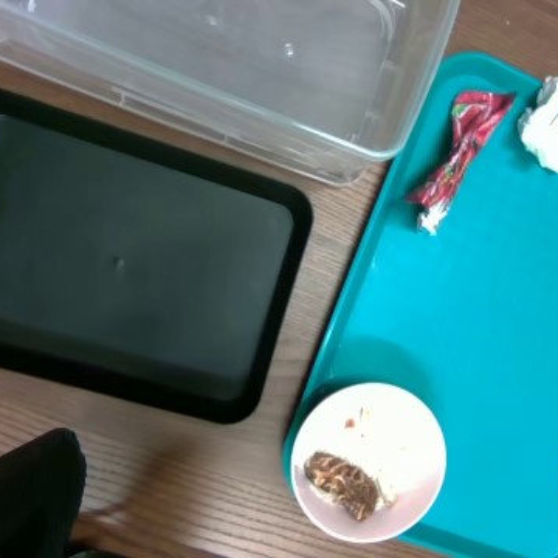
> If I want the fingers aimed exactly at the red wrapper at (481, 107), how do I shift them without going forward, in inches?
right: 5.2 inches, then up: 0.7 inches
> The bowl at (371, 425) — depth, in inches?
16.2 inches
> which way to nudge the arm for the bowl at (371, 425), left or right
right
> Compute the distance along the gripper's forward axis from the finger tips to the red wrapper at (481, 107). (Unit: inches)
14.7 inches
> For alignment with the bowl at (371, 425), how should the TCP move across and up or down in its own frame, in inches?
right: 1.5 inches, then down: 8.4 inches
